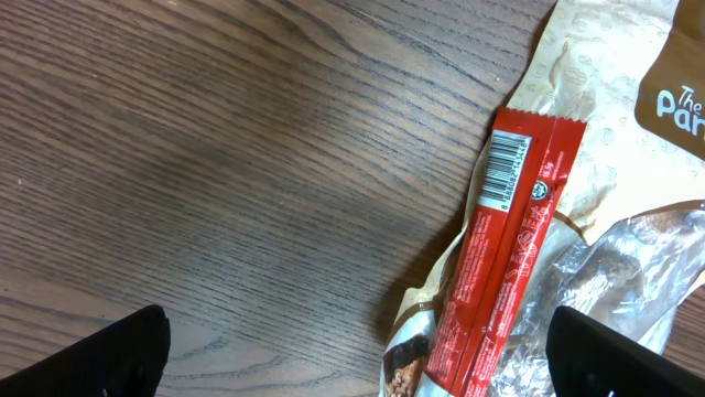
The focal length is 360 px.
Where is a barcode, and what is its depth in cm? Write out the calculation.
Position in the image: (508, 143)
Opposite edges: (494, 207), (512, 134)
Size in pixels = √((512 − 494)² + (207 − 134)²) = 75 px
Physical size ≈ 3.2 cm
Depth = focal length × physical size ÷ size in pixels = 360 × 3.2 ÷ 75 = 15.4 cm
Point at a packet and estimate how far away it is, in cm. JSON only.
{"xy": [613, 77], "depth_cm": 14.0}
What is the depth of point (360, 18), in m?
0.146
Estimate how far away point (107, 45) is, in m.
0.143
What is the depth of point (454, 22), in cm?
14.8
